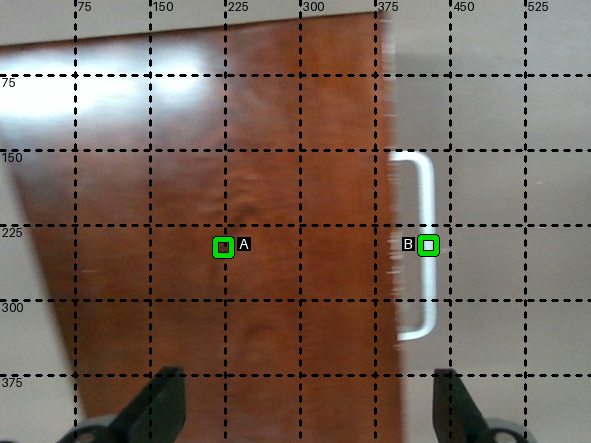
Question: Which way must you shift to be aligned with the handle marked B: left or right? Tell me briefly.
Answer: Right!

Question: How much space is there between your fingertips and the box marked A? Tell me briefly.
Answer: roughly 15.4cm

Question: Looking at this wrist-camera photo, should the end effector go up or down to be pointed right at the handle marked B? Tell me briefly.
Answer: Up, toward the handle marked B.

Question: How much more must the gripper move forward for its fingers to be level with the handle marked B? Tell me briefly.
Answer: About 35.5cm along the axis.

